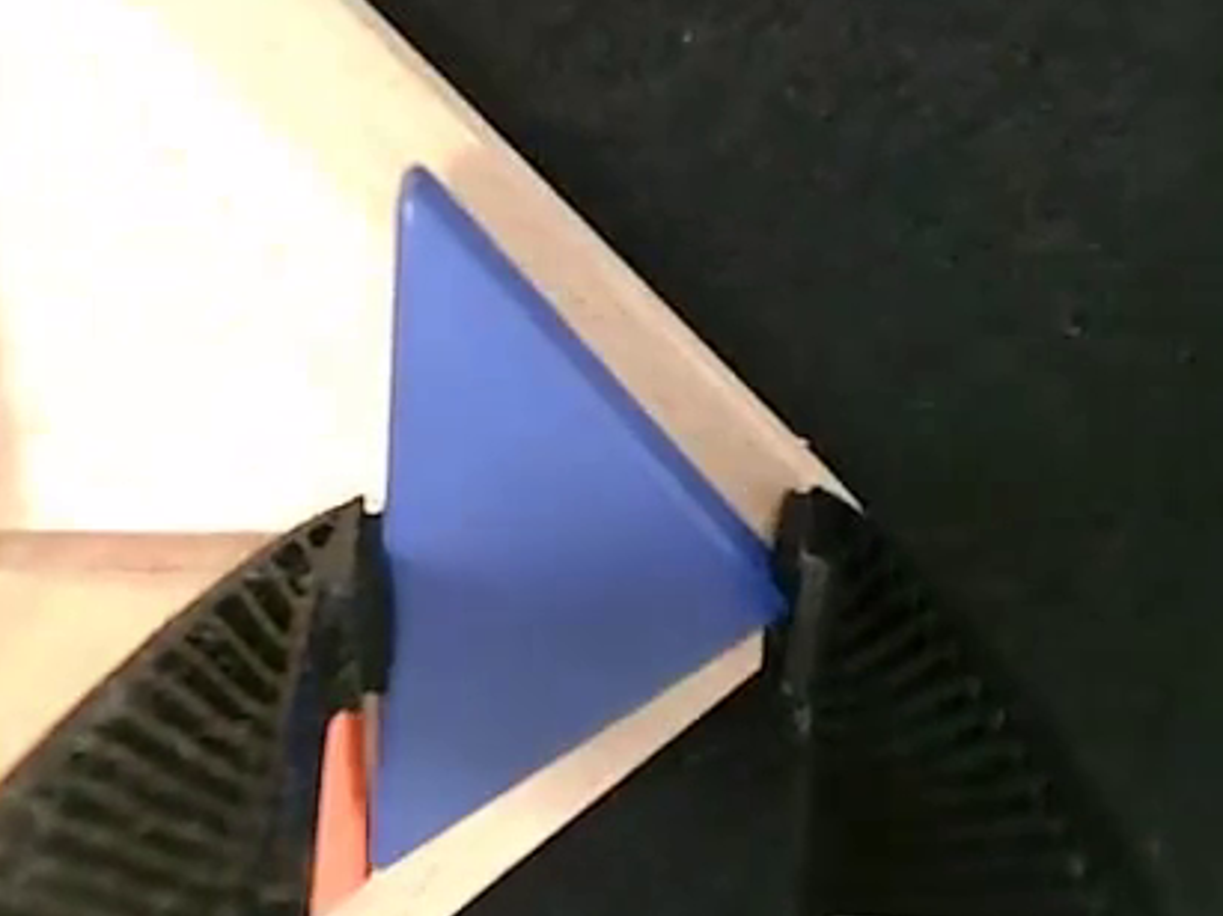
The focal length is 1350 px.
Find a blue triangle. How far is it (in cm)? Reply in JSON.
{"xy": [572, 572], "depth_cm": 12.3}
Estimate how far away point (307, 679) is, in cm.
10.6
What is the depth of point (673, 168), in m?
0.120
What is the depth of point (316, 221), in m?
0.120
